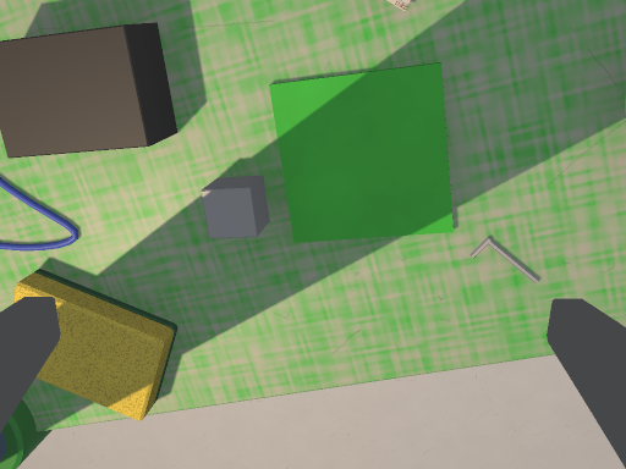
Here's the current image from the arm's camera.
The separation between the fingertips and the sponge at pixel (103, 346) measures 333 millimeters.
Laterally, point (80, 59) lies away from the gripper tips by 125 millimeters left.
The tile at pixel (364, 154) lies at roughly 376 millimeters from the camera.
